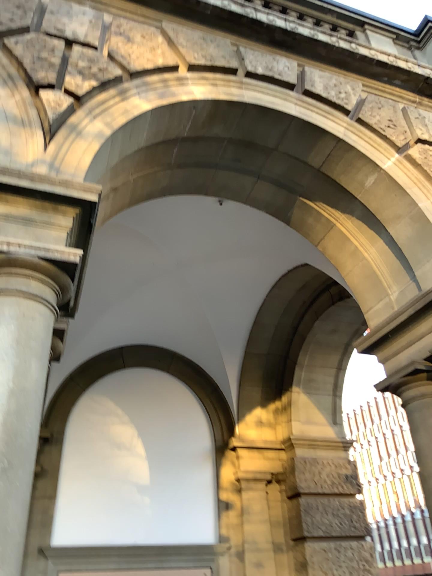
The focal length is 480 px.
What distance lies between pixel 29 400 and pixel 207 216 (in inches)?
120

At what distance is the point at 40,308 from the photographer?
7.13 ft

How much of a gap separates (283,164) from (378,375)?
193 centimetres

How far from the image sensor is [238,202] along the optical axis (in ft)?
14.9

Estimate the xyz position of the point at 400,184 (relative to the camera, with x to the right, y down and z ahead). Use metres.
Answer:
(1.43, -0.76, 3.69)

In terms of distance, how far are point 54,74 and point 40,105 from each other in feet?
0.98

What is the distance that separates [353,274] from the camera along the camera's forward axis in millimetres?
4266

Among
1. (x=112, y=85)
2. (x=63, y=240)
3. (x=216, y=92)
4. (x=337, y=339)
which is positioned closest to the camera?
(x=63, y=240)

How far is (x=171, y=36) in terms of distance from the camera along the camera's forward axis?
11.7 feet

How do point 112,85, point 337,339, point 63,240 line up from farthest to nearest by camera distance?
point 337,339 → point 112,85 → point 63,240

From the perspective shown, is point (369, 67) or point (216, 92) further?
point (369, 67)

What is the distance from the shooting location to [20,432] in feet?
6.28

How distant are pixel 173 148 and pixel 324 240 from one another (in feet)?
5.30

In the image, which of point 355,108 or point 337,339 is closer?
point 355,108

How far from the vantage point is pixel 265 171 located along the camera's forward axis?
420cm

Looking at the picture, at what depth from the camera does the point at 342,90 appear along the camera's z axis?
396 centimetres

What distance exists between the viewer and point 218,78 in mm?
3557

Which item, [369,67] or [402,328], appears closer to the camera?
[402,328]

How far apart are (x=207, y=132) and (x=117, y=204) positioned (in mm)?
942

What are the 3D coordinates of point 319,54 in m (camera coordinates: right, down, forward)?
(0.90, -1.96, 4.11)

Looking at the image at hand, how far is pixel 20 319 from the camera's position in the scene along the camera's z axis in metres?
2.07

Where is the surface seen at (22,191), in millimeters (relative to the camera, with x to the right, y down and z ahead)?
(-950, -449, 2359)

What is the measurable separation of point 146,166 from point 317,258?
195 centimetres
